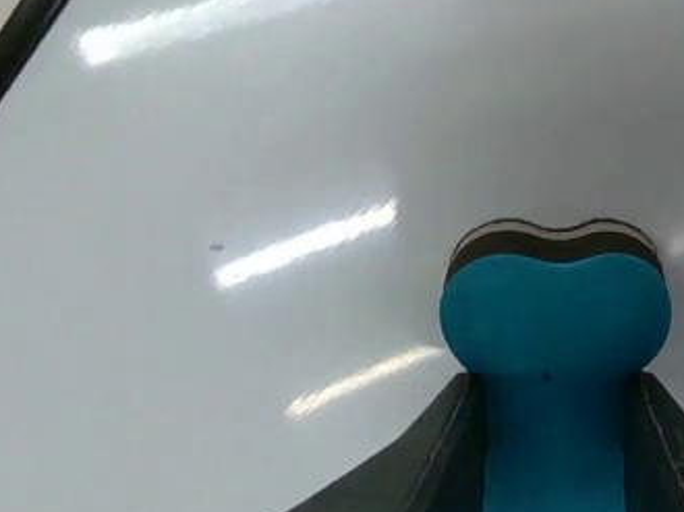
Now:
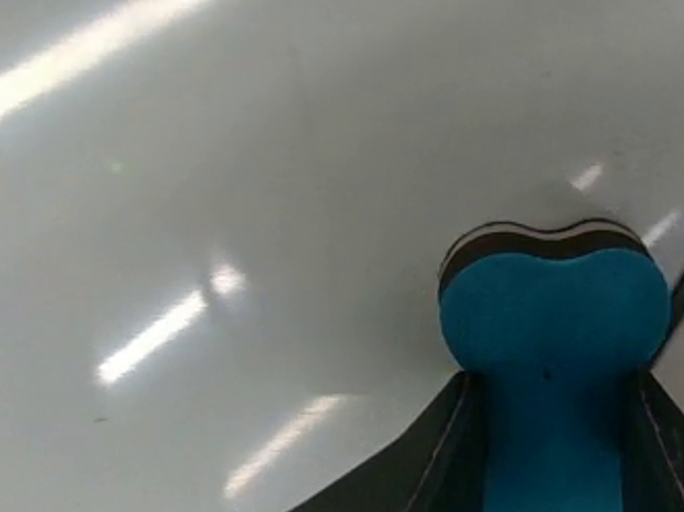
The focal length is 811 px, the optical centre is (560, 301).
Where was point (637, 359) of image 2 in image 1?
on the gripper
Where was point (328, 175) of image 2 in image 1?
hidden
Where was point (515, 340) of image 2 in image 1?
moved
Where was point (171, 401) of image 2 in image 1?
out of view
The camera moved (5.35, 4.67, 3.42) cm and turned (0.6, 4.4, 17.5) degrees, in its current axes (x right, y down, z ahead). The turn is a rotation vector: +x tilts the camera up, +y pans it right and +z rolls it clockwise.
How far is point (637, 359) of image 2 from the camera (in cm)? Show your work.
In image 1: it moves with the camera, so can't triangulate
Depth by eye ≈ 14.4 cm
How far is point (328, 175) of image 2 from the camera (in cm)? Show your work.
In image 1: hidden, so can't triangulate
Depth by eye ≈ 14.1 cm
